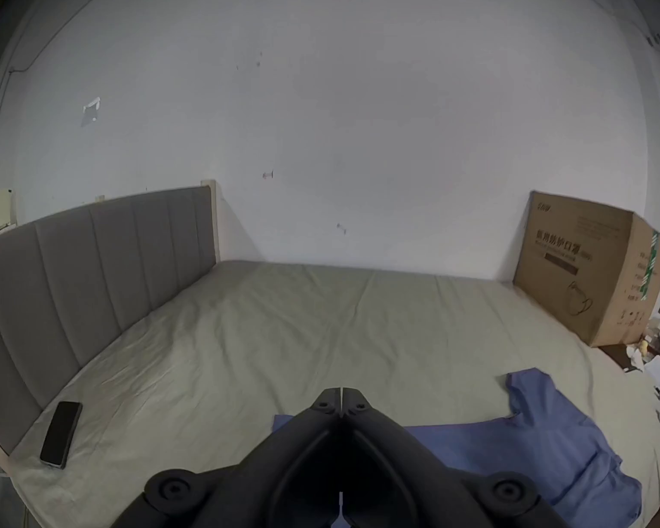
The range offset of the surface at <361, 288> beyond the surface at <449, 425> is 54.9 cm.
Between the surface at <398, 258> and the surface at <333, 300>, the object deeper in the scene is the surface at <398, 258>.
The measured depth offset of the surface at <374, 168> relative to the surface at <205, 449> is 71.8 cm.
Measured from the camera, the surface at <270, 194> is 104.0 cm away.
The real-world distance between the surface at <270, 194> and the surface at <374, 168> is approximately 46.3 cm.
